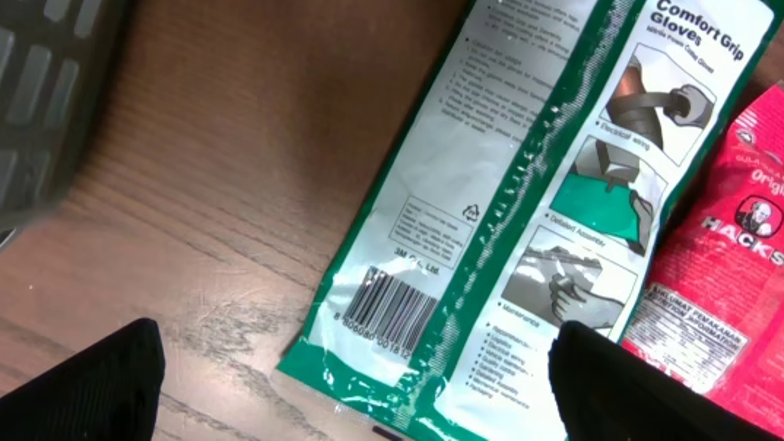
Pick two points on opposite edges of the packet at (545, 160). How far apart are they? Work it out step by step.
Physical size ≈ 12.5 cm
Endpoints: (424, 98), (663, 221)
Size in the image = √((663 - 424)² + (221 - 98)²) = 269 px
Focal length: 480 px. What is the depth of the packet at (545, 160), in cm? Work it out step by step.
Distance = focal length · physical size / size in the image = 480 · 12.5 / 269 = 22.3 cm
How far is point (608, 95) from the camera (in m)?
0.215
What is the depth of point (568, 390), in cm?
8.8
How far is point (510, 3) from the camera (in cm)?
22.3
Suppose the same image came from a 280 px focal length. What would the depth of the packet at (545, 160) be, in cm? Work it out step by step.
Distance = focal length · physical size / size in the image = 280 · 12.5 / 269 = 13.0 cm
